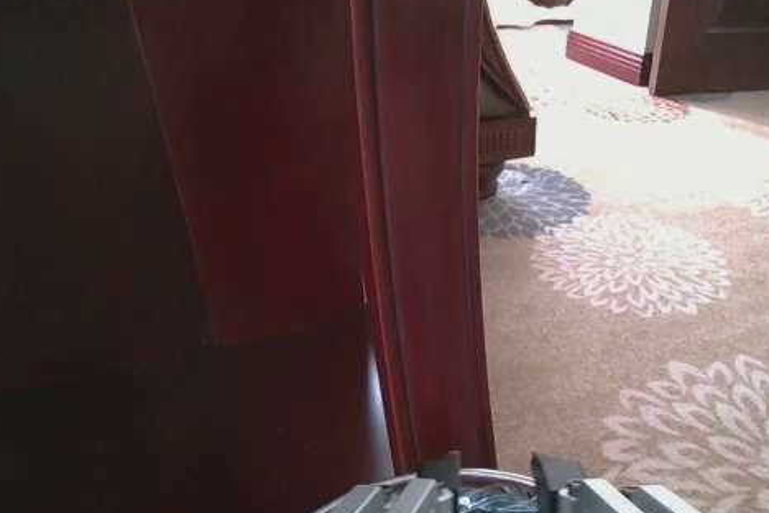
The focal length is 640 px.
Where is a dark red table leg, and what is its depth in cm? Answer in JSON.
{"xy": [416, 207], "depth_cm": 35.6}
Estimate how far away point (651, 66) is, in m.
1.860
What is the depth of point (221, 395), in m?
0.695
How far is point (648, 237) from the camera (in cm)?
112.4
